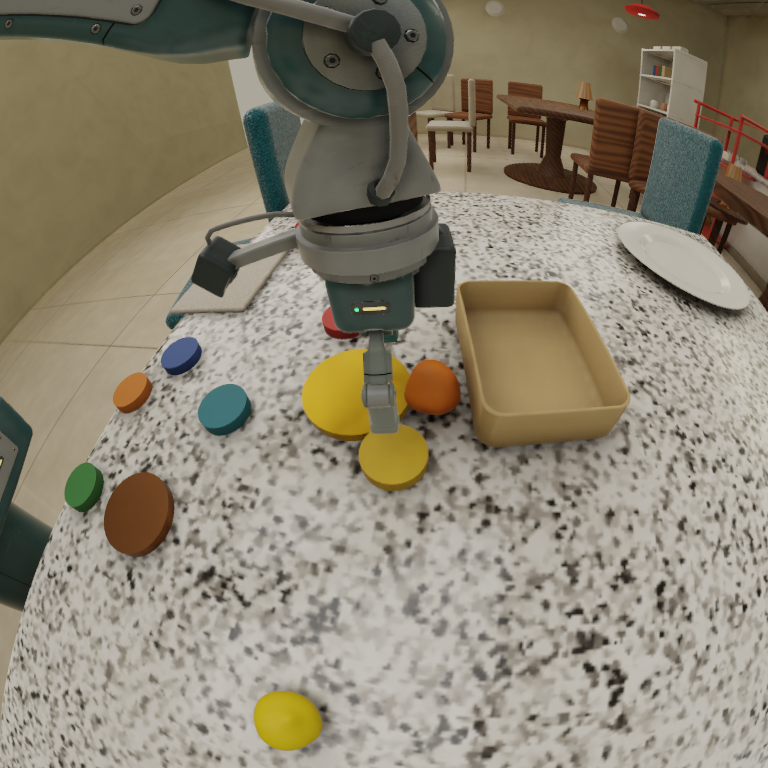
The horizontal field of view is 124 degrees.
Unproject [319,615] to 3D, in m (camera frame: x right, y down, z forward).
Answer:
(-0.041, 0.146, 0.188)

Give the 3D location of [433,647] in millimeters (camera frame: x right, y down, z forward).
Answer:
(30, 157, 169)

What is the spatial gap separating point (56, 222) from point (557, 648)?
5.119 metres

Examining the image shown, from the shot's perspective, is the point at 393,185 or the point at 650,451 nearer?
the point at 393,185

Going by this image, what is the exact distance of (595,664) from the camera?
14.3 cm

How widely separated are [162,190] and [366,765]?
625.2 cm

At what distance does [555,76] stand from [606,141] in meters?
3.812

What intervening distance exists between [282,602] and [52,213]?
4959mm

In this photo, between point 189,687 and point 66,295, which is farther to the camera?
point 66,295

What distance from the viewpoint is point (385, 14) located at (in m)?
0.061

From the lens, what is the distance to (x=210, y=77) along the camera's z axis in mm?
4231

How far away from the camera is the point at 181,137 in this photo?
4196 mm

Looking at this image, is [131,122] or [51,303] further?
[131,122]

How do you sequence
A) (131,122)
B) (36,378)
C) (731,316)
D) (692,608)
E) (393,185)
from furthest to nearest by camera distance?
1. (131,122)
2. (36,378)
3. (731,316)
4. (692,608)
5. (393,185)

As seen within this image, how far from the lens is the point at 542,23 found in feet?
9.198

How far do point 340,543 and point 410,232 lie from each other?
19.3cm

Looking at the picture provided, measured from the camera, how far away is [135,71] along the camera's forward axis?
2.754 m

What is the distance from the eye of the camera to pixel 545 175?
9.281 ft

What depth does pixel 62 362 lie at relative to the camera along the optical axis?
1.700 m

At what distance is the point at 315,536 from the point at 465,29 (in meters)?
6.163

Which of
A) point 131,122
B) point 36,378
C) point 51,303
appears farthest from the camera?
point 131,122

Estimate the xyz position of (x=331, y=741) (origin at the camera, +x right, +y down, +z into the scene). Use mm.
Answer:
(-31, 211, 131)

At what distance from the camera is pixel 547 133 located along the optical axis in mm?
2564
